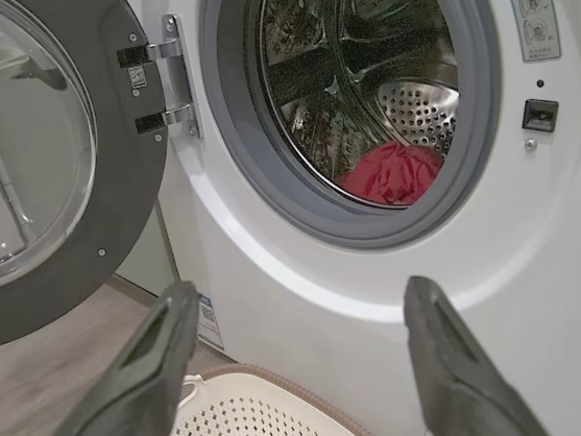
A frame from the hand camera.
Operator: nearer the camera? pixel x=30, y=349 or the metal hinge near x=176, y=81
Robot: The metal hinge near x=176, y=81 is nearer the lens.
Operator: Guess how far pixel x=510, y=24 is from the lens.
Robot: Somewhere near 33.6 centimetres.
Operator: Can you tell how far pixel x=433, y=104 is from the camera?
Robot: Roughly 66.8 centimetres.
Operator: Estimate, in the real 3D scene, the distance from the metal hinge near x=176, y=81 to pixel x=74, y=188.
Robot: Best guess: 16.0 centimetres.
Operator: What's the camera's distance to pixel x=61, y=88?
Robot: Depth: 48.6 centimetres.
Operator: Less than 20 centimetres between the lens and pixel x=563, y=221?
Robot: no
